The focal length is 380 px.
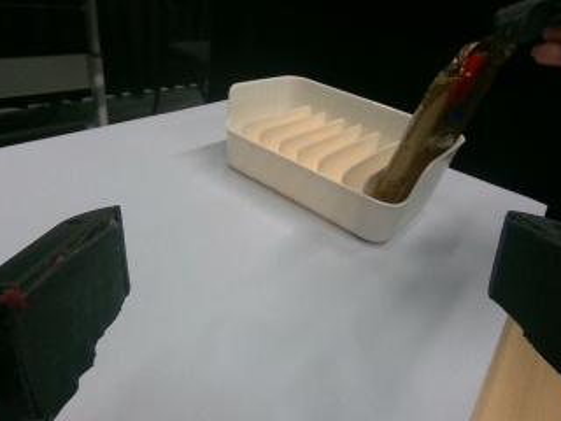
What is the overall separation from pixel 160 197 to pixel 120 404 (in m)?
0.213

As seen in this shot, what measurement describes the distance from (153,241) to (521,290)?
28.6 centimetres

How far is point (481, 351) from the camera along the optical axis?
27.7 centimetres

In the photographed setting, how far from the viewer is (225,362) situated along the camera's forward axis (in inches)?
9.24

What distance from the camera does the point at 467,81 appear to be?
0.300 metres

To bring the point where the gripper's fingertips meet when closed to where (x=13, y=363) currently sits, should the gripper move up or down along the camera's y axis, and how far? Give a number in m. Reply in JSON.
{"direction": "down", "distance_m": 0.016}

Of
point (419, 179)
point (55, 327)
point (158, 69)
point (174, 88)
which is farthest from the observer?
point (174, 88)

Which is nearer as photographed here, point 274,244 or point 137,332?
point 137,332

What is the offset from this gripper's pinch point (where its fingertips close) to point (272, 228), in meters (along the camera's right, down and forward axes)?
(-0.016, 0.011, 0.249)

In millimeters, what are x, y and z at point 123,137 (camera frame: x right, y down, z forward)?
(-198, -92, 474)

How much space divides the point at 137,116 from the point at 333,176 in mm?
1834

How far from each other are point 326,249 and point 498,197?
0.296 m

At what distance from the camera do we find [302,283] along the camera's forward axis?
1.005 feet

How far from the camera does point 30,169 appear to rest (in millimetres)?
381

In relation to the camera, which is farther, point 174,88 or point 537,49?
point 174,88

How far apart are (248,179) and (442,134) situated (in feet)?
0.682

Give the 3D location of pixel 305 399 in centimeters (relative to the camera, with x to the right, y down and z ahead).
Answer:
(1.5, 11.1, 22.4)

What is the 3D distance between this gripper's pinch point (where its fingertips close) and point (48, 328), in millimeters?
71

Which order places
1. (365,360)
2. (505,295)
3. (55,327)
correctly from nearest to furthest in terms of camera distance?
1. (55,327)
2. (505,295)
3. (365,360)

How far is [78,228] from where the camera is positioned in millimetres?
74

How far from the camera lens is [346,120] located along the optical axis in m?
0.469

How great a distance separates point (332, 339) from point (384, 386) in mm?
44

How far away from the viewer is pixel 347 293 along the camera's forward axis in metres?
0.305

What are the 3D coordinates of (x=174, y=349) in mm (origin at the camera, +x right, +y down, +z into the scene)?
(-67, 88, 236)

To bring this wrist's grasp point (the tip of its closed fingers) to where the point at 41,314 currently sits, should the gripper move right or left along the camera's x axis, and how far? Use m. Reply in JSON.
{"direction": "left", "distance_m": 0.046}

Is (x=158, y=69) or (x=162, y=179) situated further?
(x=158, y=69)

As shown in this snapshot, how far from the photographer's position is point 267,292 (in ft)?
0.955
